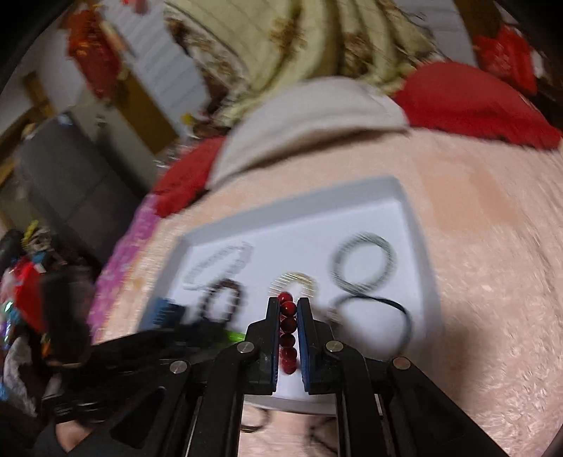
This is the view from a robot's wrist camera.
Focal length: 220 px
Query: Find out if the spot at (293, 242) is farther than 300 millimetres from the camera
Answer yes or no.
Result: no
Query: Checking: how far is the spot at (243, 102) from the spot at (359, 75)? Report lengths in millimeters. Leave out the unit.
Result: 503
Query: Check whether the distance from the camera to the spot at (244, 354) is below 100 millimetres. Answer yes or no.
Result: yes
